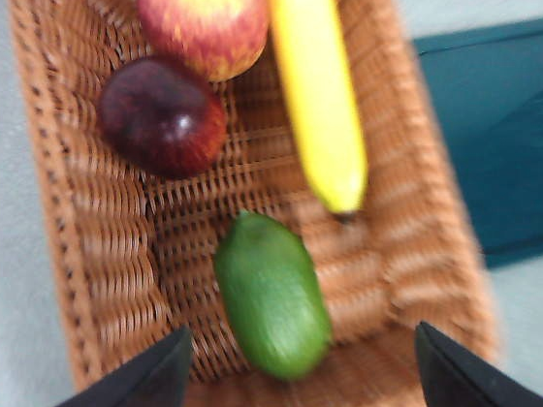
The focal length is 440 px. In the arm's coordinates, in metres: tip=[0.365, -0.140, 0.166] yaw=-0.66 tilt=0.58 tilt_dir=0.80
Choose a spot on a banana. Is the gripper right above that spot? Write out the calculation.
Banana: at (320, 106)
Going straight down, the gripper lands at: (294, 333)
Offset right in the picture ≈ 0.015 m
Offset up in the picture ≈ 0.123 m
Picture right, in the arm's axes = (cos(yaw), sin(yaw)) = (cos(-0.66), sin(-0.66)) = (0.790, -0.613)
Picture up, in the arm's axes = (-sin(yaw), cos(yaw)) = (0.613, 0.790)
Move = offset right · picture right + offset up · picture up = 0.015 · (0.790, -0.613) + 0.123 · (0.613, 0.790) = (0.087, 0.088) m
Goal = tip + move = (0.365, -0.140) + (0.087, 0.088) = (0.452, -0.052) m
Distance to move = √(0.087² + 0.088²) = 0.124 m
Lined up (within 0.02 m)? 0.124 ≥ 0.02, so no
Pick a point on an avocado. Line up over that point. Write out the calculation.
Avocado: at (272, 295)
Going straight down, the gripper lands at: (294, 333)
Offset right in the picture ≈ -0.011 m
Offset up in the picture ≈ 0.018 m
Picture right, in the arm's axes = (cos(yaw), sin(yaw)) = (cos(-0.66), sin(-0.66)) = (0.790, -0.613)
Picture up, in the arm's axes = (-sin(yaw), cos(yaw)) = (0.613, 0.790)
Move = offset right · picture right + offset up · picture up = -0.011 · (0.790, -0.613) + 0.018 · (0.613, 0.790) = (0.002, 0.021) m
Goal = tip + move = (0.365, -0.140) + (0.002, 0.021) = (0.367, -0.119) m
Distance to move = √(0.002² + 0.021²) = 0.021 m
Lined up before moving (within 0.02 m)? 0.021 ≥ 0.02, so no
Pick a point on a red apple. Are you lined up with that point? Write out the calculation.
Red apple: at (205, 29)
Going straight down, the gripper lands at: (294, 333)
Offset right in the picture ≈ -0.047 m
Offset up in the picture ≈ 0.150 m
Picture right, in the arm's axes = (cos(yaw), sin(yaw)) = (cos(-0.66), sin(-0.66)) = (0.790, -0.613)
Picture up, in the arm's axes = (-sin(yaw), cos(yaw)) = (0.613, 0.790)
Move = offset right · picture right + offset up · picture up = -0.047 · (0.790, -0.613) + 0.150 · (0.613, 0.790) = (0.055, 0.147) m
Goal = tip + move = (0.365, -0.140) + (0.055, 0.147) = (0.420, 0.007) m
Distance to move = √(0.055² + 0.147²) = 0.157 m
Lined up (within 0.02 m)? 0.157 ≥ 0.02, so no
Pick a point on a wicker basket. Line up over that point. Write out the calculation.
Wicker basket: at (64, 239)
Going straight down, the gripper lands at: (294, 333)
Offset right in the picture ≈ -0.107 m
Offset up in the picture ≈ 0.043 m
Picture right, in the arm's axes = (cos(yaw), sin(yaw)) = (cos(-0.66), sin(-0.66)) = (0.790, -0.613)
Picture up, in the arm's axes = (-sin(yaw), cos(yaw)) = (0.613, 0.790)
Move = offset right · picture right + offset up · picture up = -0.107 · (0.790, -0.613) + 0.043 · (0.613, 0.790) = (-0.058, 0.100) m
Goal = tip + move = (0.365, -0.140) + (-0.058, 0.100) = (0.307, -0.040) m
Distance to move = √((-0.058)² + 0.100²) = 0.116 m
Lined up before moving (within 0.02 m)? 0.116 ≥ 0.02, so no
